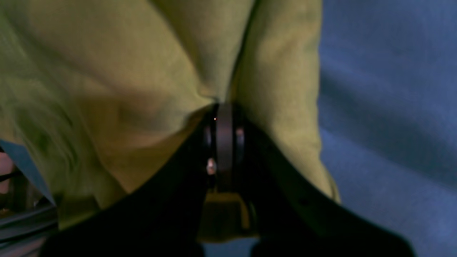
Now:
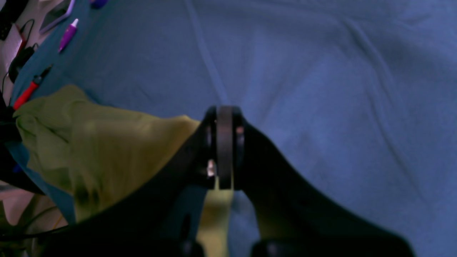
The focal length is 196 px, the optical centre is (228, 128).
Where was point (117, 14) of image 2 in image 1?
out of view
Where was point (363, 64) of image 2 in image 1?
out of view
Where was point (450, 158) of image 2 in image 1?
out of view
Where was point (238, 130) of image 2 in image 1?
on the gripper
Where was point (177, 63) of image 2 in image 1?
out of view
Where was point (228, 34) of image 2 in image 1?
out of view
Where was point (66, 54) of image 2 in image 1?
out of view
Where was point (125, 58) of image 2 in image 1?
out of view
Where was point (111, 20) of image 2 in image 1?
out of view
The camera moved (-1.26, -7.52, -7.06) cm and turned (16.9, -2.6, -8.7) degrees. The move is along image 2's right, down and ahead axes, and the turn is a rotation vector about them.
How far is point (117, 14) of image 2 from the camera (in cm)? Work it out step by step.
Same point in image 1: out of view, so can't triangulate
Depth by eye ~ 34.8 cm
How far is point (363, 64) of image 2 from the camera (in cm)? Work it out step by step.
Same point in image 1: out of view, so can't triangulate
Depth by eye ~ 18.6 cm
